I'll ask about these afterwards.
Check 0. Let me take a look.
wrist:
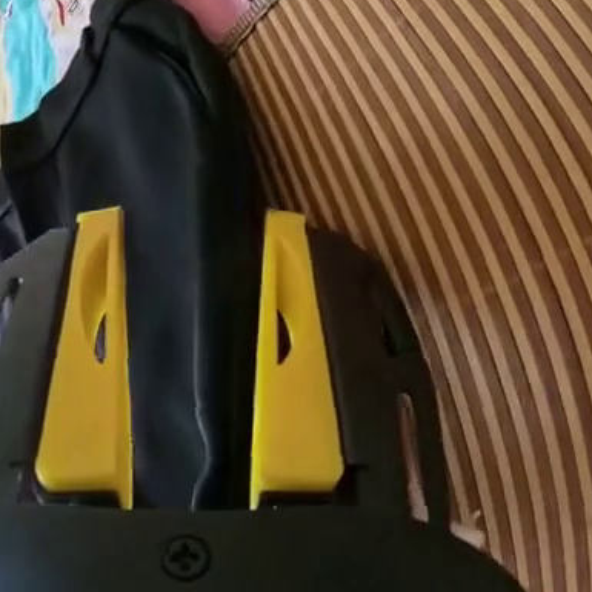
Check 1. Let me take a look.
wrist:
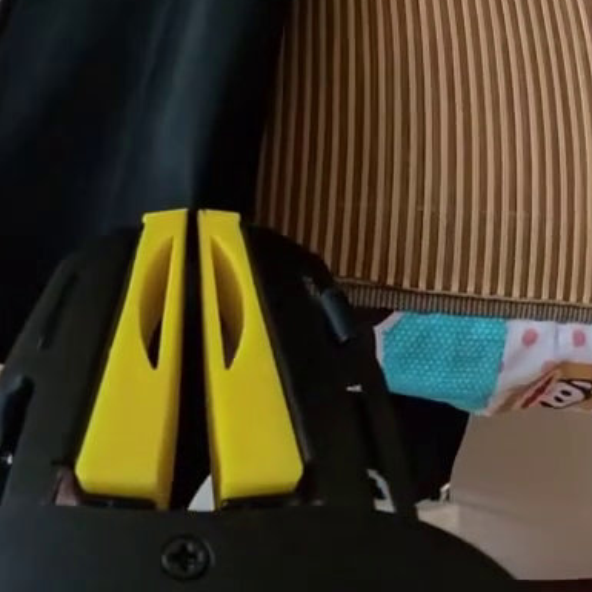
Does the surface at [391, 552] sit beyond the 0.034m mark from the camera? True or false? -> true
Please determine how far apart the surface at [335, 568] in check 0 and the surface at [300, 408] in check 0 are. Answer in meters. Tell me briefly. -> approx 0.030m
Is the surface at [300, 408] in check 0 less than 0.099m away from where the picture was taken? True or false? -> true
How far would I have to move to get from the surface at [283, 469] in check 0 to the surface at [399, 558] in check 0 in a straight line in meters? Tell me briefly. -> I get 0.023m.
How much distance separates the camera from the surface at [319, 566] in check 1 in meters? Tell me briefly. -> Roughly 0.052m from the viewpoint.
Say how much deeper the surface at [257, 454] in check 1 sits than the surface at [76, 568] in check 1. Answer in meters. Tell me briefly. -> 0.025m farther.
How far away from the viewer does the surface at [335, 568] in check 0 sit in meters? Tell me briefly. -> Close to 0.052m.
